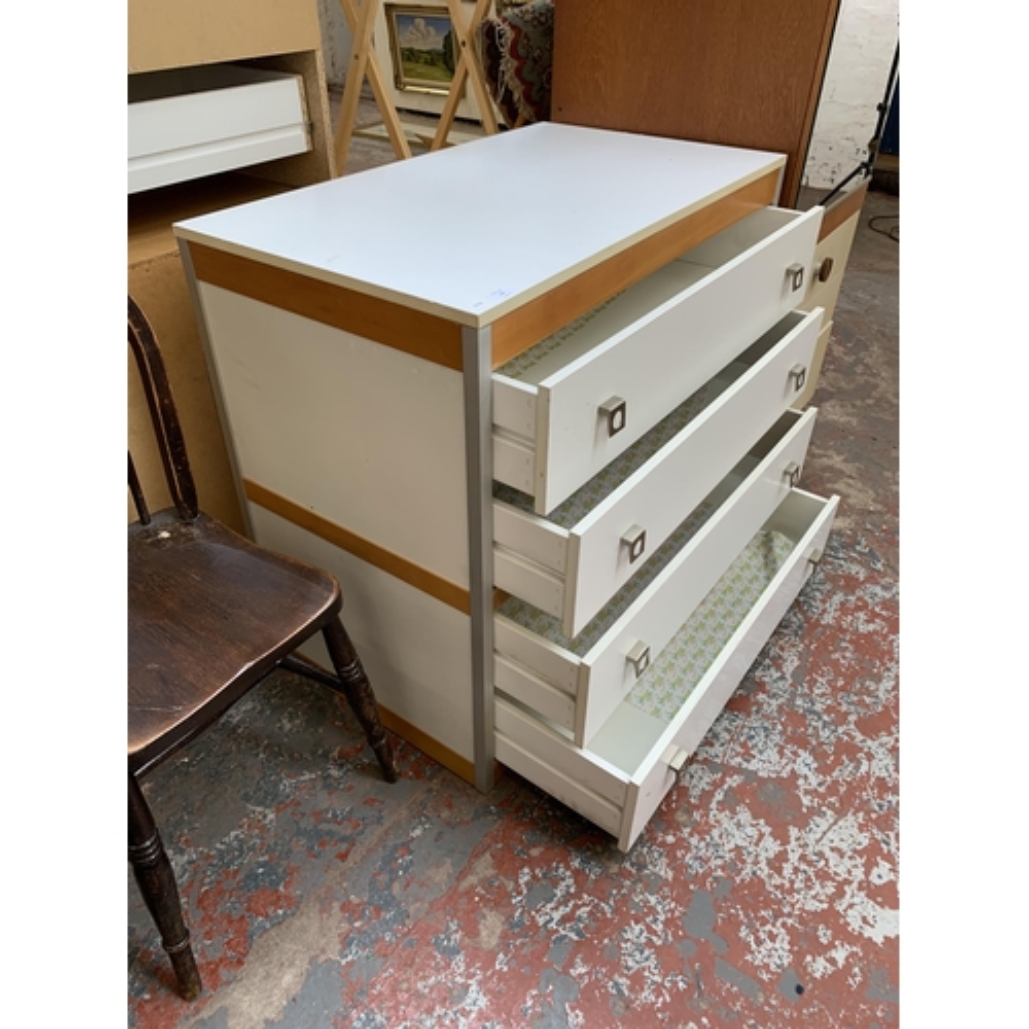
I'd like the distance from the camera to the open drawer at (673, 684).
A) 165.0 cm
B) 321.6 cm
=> A
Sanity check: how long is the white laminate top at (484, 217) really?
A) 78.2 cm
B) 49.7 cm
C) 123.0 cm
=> A
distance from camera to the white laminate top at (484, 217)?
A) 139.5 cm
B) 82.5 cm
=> A
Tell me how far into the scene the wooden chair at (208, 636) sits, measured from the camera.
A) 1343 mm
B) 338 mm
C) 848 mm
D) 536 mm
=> A
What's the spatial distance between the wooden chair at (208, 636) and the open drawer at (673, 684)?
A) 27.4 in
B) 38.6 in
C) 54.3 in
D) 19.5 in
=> A
